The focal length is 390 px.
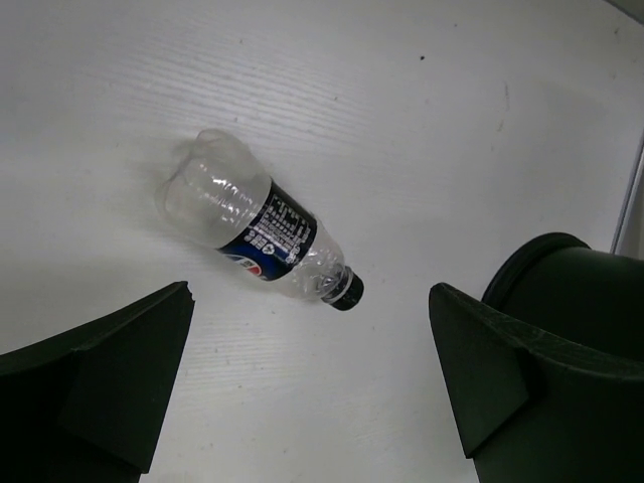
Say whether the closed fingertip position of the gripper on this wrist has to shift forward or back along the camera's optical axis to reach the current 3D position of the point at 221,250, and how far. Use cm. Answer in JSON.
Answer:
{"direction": "forward", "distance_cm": 8.0}

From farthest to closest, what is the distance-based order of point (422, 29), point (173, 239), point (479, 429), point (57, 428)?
point (422, 29)
point (173, 239)
point (479, 429)
point (57, 428)

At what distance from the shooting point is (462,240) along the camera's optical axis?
1.239 feet

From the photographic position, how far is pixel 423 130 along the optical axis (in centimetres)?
32.7

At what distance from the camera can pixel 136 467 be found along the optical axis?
0.351ft

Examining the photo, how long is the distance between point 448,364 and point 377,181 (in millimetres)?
210

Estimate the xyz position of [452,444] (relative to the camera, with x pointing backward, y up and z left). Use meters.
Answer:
(-0.445, -0.225, -0.145)

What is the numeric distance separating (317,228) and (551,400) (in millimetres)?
187

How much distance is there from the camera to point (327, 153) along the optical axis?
291mm

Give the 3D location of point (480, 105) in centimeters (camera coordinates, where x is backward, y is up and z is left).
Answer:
(-34.9, 12.7, -13.9)

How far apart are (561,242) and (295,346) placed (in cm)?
32.7

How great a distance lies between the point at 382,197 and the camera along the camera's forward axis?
0.32 m

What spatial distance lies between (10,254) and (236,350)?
0.15m

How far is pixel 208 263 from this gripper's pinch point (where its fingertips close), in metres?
0.14

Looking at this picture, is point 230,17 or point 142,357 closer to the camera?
point 142,357

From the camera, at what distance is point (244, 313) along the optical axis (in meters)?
0.29

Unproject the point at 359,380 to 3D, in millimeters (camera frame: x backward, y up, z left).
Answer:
(-358, -122, -32)

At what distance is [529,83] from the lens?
372 mm

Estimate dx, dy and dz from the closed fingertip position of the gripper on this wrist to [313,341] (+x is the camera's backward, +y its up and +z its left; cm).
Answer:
(-17.5, -6.1, 0.4)

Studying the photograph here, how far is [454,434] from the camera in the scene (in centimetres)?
44.3

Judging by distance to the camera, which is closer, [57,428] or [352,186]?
[57,428]

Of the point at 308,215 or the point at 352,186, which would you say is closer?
the point at 308,215

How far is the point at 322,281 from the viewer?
0.26m

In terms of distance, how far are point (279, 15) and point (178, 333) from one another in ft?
0.71

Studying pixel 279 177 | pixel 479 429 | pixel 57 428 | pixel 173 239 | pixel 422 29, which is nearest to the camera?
pixel 57 428

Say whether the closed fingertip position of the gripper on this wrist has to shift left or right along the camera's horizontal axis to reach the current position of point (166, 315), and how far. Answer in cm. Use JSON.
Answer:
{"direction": "left", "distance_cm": 4.5}

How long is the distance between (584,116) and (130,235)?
461 mm
